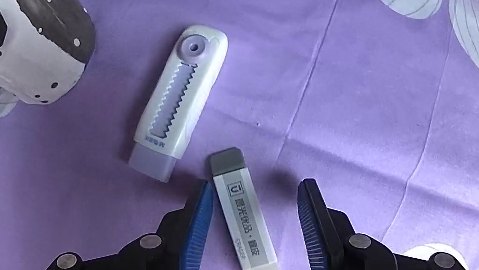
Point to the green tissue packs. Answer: Can't see any green tissue packs.
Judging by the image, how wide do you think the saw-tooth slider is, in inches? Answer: 1.0 in.
